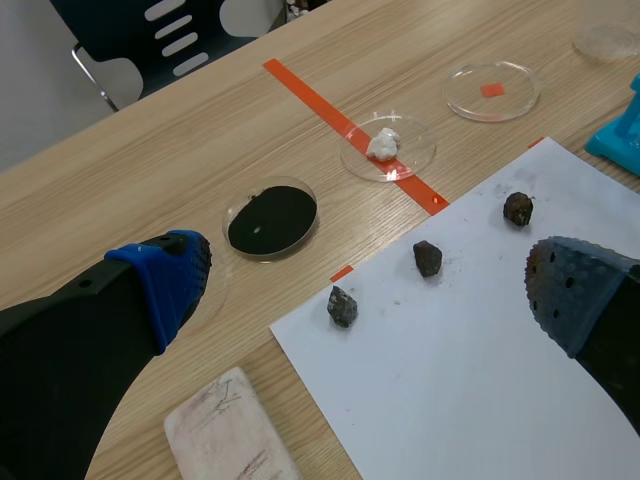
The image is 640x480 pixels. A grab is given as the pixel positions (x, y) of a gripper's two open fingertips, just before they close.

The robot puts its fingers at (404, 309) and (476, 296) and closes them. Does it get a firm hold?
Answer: No

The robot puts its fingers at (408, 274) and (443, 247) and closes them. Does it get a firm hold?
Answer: Yes

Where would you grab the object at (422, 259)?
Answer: [[401, 265], [454, 257]]

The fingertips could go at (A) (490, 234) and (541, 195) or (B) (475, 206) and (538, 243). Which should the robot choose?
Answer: A

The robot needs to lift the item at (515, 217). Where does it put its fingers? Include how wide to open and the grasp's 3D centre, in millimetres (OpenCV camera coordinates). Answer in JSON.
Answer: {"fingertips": [[477, 205], [557, 221]], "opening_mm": 60, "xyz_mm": [154, -27, 312]}

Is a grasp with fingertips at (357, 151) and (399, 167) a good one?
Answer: No

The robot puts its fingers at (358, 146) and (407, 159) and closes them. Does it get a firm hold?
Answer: Yes

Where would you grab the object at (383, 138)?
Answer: [[366, 140], [408, 154]]

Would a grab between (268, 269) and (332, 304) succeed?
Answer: No

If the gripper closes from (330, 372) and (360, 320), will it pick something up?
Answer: No

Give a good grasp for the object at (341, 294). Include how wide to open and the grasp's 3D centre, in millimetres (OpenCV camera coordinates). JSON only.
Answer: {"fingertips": [[316, 319], [370, 301]], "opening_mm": 42, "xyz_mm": [15, 47, 293]}

